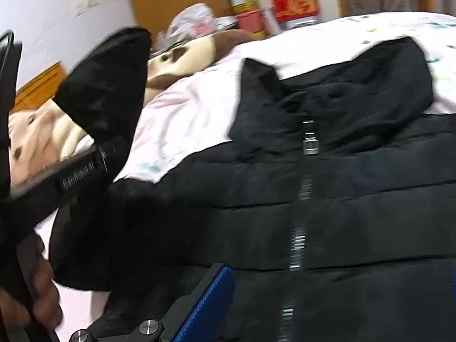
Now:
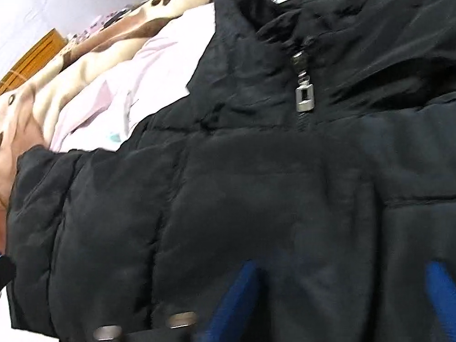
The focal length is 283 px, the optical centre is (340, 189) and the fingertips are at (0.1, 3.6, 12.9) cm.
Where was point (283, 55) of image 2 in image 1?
[298, 121]
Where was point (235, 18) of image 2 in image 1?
[260, 92]
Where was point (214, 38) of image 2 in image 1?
[243, 103]
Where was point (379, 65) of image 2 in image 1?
[354, 128]
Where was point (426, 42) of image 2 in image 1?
[379, 115]
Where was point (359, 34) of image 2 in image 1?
[343, 110]
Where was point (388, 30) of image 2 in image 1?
[358, 108]
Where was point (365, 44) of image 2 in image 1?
[346, 116]
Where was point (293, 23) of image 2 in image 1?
[301, 100]
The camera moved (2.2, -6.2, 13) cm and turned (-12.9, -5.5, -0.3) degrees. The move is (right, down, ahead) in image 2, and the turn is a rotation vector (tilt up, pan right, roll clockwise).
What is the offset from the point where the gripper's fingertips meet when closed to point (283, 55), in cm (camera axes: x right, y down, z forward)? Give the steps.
In image 1: (298, 121)
Lens distortion: noticeable, but triangulation still works here
With the camera's turn undone = (298, 121) rotated by (12.9, 5.5, 0.3) degrees = (324, 49)
Parallax in x = 324 - 283 = 41 px
Pixels from centre = 324 - 340 = -16 px
Depth = (focal length * move right - pixels from centre * move ahead) / parallax = (283 * 2.2 - (-16) * 13) / 41 = (622.6 - (-208)) / 41 = 830.6 / 41 = 20.3 cm
Right of the camera ≈ -4.4 cm
Down from the camera ≈ -10.6 cm
From the fingertips = (right, down, depth) - fingertips = (-4.4, -10.6, 20.3) - (0.1, 3.6, 12.9) = (-4.5, -14.2, 7.4) cm
Between the fingers? no
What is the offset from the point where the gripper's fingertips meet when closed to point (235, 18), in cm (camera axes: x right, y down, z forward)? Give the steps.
In image 1: (260, 92)
Lens distortion: too large to triangulate
Depth ≈ 23.3 cm
Right of the camera ≈ -10.5 cm
Down from the camera ≈ -17.2 cm
From the fingertips = (right, down, depth) - fingertips = (-10.5, -17.2, 23.3) - (0.1, 3.6, 12.9) = (-10.6, -20.8, 10.4) cm
Between the fingers? no
